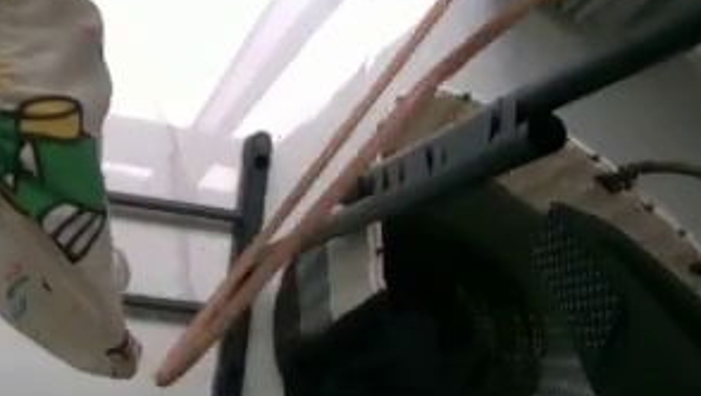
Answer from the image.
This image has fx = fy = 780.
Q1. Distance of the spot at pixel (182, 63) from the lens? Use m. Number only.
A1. 1.18

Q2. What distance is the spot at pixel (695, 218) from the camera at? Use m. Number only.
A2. 1.46

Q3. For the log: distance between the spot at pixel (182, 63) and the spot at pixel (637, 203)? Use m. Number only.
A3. 0.66

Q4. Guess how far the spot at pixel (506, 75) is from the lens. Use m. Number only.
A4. 1.38

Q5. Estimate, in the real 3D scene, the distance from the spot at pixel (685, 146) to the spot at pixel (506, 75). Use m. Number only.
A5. 0.35

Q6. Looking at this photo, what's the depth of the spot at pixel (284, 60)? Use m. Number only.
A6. 1.24

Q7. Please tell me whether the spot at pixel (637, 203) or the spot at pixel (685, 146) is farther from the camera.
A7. spot at pixel (685, 146)

